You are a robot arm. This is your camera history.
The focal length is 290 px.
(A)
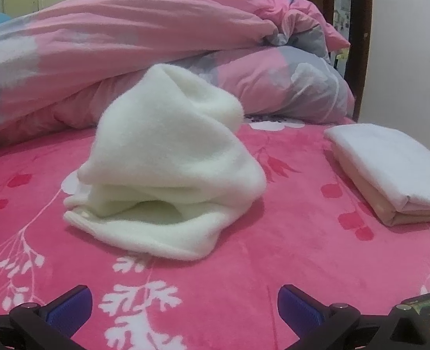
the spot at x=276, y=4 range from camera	82.3 cm.
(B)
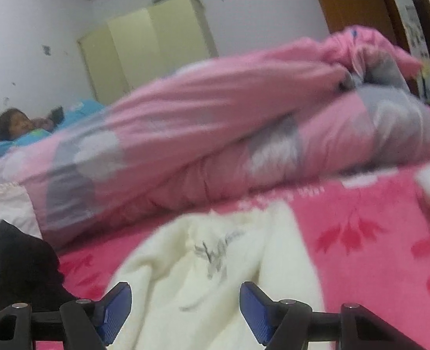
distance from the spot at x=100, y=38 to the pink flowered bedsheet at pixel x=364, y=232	246.1 cm.
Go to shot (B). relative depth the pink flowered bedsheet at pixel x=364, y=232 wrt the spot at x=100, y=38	-172.3 cm.
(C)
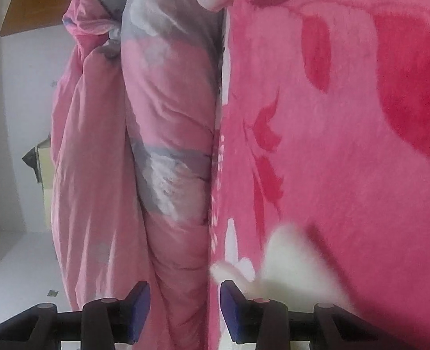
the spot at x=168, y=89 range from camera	48.0 cm.
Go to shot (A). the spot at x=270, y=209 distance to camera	40.5 cm.
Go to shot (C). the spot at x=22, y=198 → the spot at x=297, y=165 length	310.8 cm.
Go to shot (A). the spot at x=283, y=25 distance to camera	82.1 cm.
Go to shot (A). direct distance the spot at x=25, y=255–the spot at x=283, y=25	90.1 cm.
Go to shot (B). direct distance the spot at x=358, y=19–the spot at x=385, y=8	38.3 cm.
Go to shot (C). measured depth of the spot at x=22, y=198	253.4 cm.
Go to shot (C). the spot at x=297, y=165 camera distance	18.9 cm.
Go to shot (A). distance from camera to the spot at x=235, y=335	21.7 cm.
